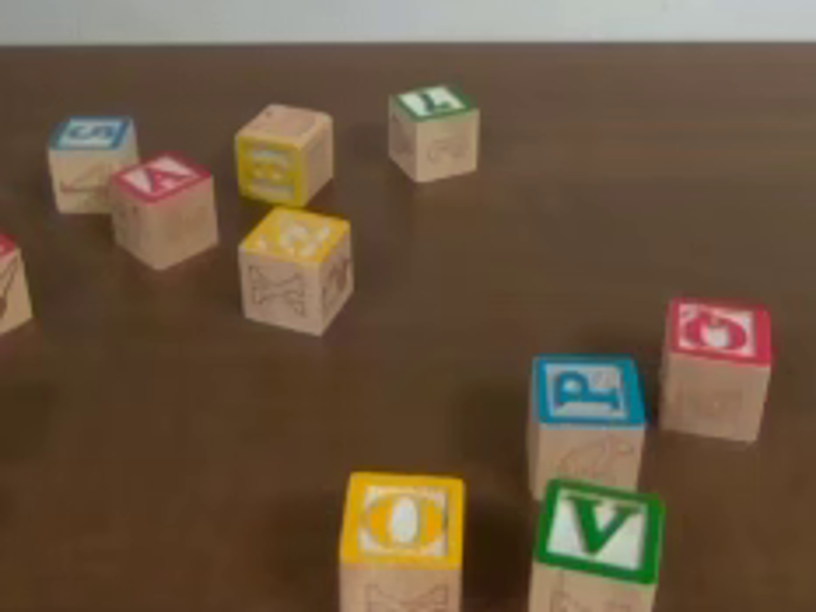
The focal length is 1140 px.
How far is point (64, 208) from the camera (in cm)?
47.7
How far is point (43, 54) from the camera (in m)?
0.621
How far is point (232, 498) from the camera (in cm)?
33.4
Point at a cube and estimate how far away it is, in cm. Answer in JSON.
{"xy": [404, 508], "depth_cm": 28.8}
